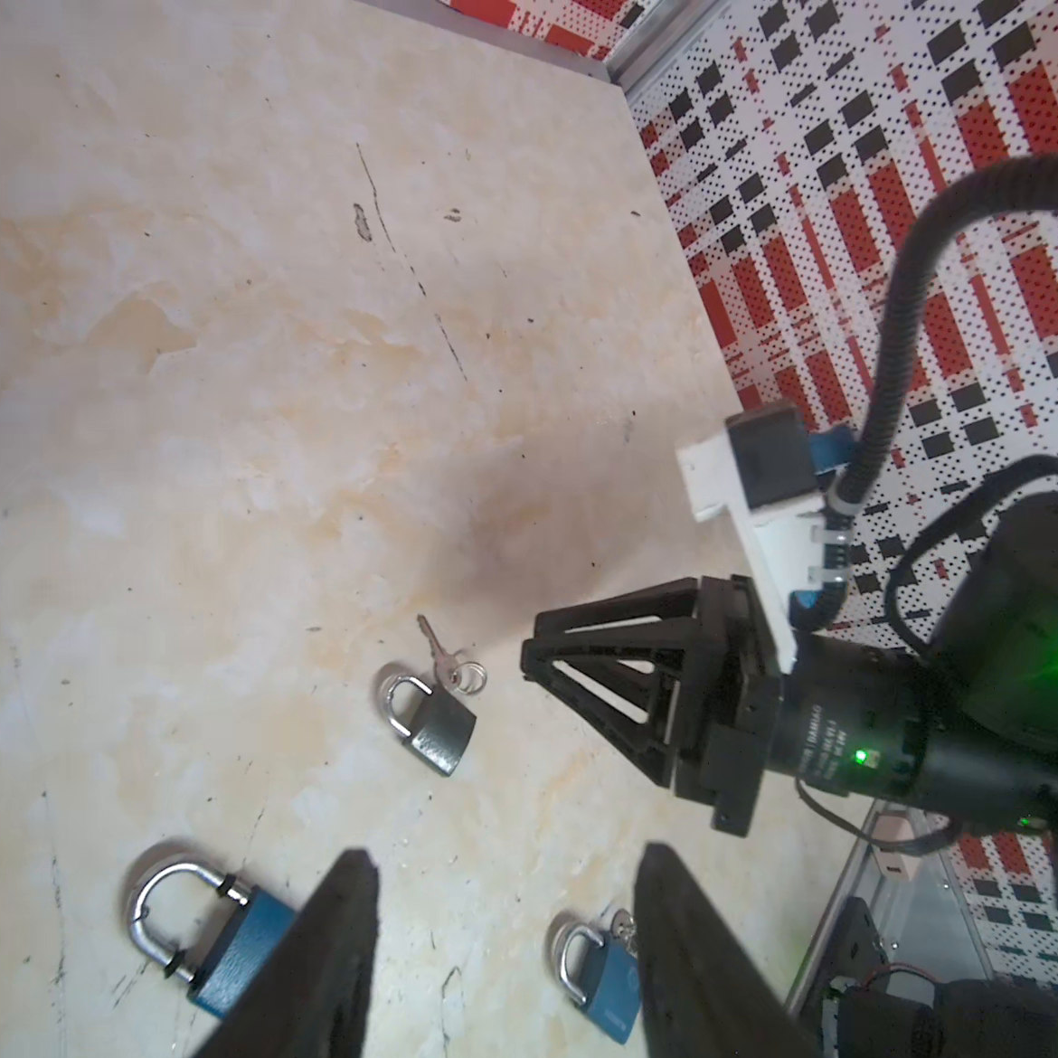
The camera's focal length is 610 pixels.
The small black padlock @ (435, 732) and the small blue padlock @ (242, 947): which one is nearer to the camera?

The small blue padlock

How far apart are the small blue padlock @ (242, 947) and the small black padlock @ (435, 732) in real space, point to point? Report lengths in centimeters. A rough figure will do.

11 cm

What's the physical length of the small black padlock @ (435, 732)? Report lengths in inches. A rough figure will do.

2 in

